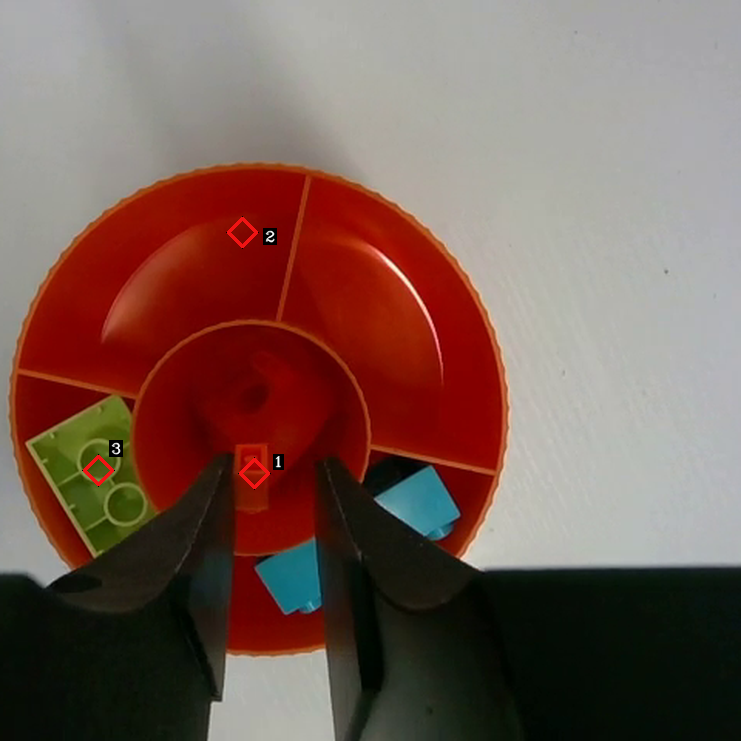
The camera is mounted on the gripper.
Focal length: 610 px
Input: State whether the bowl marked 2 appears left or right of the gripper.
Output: Left, as far as I can tell.
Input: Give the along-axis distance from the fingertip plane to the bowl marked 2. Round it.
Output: 5 inches ahead.
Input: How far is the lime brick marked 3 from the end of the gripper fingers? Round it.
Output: 3 inches from the fingertips.
